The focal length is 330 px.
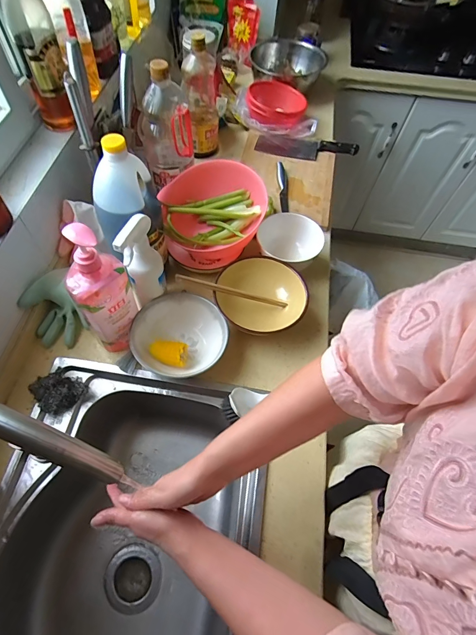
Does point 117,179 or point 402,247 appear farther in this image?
point 402,247

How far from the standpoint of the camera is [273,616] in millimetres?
284

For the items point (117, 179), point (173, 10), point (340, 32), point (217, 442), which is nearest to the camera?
point (217, 442)

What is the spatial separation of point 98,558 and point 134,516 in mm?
363

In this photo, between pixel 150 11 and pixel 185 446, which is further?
pixel 150 11

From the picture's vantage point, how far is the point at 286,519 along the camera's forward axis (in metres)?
0.51

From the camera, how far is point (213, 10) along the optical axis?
1.07m

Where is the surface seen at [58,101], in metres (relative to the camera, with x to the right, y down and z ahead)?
(-0.351, -0.412, 0.659)

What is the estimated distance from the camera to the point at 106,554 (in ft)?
1.96

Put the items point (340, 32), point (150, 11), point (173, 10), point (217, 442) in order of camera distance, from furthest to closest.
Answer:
1. point (340, 32)
2. point (173, 10)
3. point (150, 11)
4. point (217, 442)

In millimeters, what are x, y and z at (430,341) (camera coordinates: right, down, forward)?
(143, 20, 260)

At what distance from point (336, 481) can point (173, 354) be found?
0.35m

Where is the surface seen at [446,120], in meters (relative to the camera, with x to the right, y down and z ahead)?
(0.743, -0.699, 1.340)

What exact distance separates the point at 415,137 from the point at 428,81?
19.6cm

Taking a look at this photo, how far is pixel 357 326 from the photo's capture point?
1.100 ft

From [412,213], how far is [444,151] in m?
0.31

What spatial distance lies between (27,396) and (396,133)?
1.54 metres

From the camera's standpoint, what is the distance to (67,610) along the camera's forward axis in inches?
20.64

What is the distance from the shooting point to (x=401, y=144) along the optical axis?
1452 mm

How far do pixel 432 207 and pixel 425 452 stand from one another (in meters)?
1.74

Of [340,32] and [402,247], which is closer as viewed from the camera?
[340,32]

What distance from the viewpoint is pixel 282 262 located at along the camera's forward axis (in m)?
0.70

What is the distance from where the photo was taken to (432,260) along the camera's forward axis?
6.191ft
